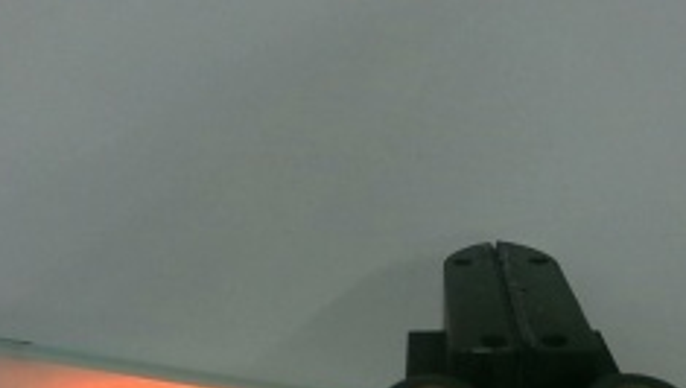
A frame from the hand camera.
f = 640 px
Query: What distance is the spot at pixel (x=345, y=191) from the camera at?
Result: 0.126 meters.
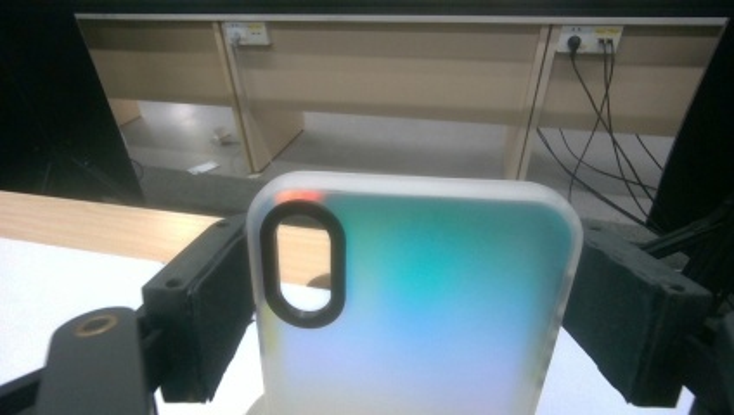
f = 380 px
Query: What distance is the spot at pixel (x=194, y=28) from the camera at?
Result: 1.449 meters.
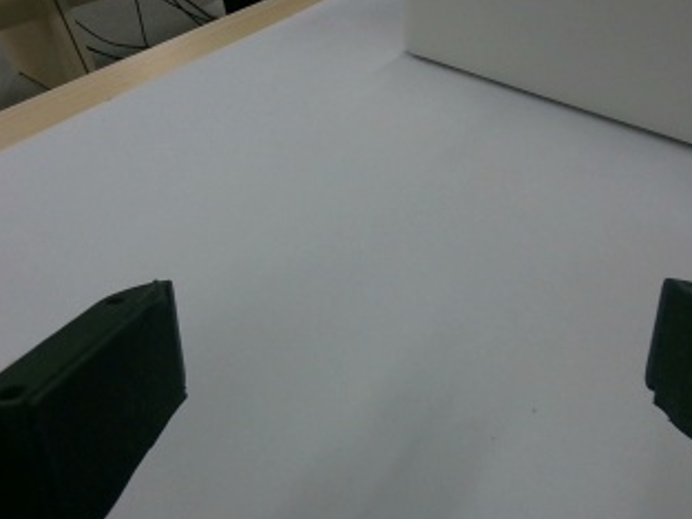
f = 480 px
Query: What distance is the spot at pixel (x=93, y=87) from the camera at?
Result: 0.417 meters.
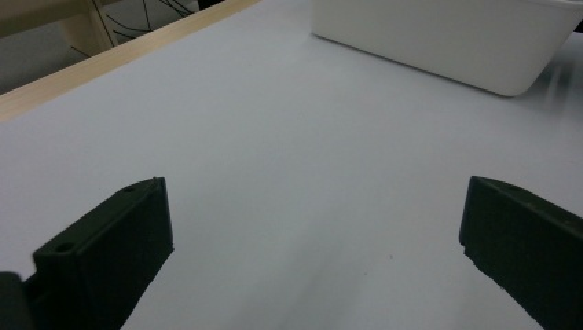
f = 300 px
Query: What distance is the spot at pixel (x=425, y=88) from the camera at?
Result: 0.326 meters.
